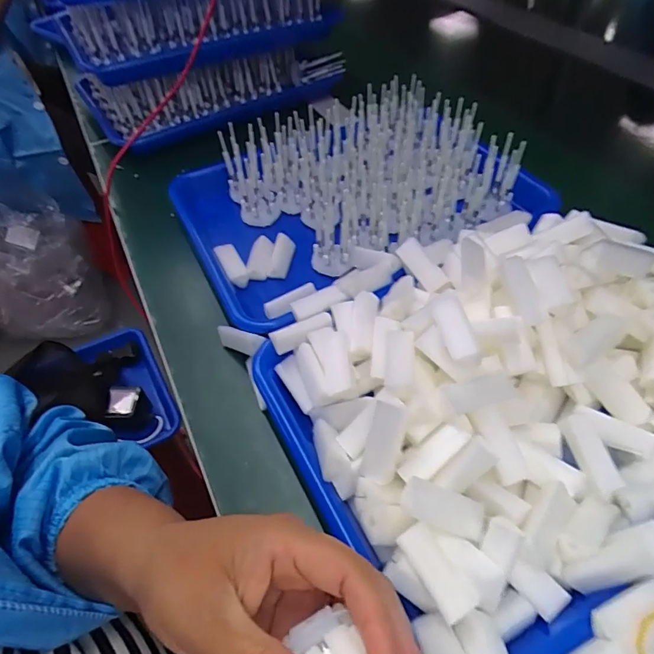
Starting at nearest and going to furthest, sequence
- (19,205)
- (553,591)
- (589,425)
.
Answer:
(553,591)
(589,425)
(19,205)

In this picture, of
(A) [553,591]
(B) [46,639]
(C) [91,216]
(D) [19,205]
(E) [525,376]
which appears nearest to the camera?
(B) [46,639]

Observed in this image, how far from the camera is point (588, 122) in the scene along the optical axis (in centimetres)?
123.4

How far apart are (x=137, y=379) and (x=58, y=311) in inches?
23.54

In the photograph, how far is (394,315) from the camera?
0.32 meters

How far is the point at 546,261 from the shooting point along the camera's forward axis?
1.027ft

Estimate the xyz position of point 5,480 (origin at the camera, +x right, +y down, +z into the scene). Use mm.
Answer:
(-188, 90, 269)

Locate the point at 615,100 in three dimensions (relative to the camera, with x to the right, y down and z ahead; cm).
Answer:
(74.6, -58.5, 119.3)

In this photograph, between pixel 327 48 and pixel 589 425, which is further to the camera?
pixel 327 48

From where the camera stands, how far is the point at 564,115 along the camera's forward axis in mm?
1176

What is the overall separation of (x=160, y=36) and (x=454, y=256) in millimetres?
444

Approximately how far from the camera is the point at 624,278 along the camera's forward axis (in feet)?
1.04

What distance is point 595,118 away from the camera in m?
1.24

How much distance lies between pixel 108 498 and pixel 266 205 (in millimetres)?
299

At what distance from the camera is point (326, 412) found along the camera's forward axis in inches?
12.29

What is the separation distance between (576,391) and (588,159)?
1.35 meters

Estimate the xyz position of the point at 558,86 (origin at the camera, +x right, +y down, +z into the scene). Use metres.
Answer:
(0.535, -0.557, 1.066)

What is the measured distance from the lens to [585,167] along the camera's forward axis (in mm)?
1409

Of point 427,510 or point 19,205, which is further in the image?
point 19,205

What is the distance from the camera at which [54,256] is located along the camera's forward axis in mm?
1160

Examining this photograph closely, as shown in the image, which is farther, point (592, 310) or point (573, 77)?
point (573, 77)

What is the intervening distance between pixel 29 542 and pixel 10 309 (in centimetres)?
113.6

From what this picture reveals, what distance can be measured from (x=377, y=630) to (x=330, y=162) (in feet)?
1.46
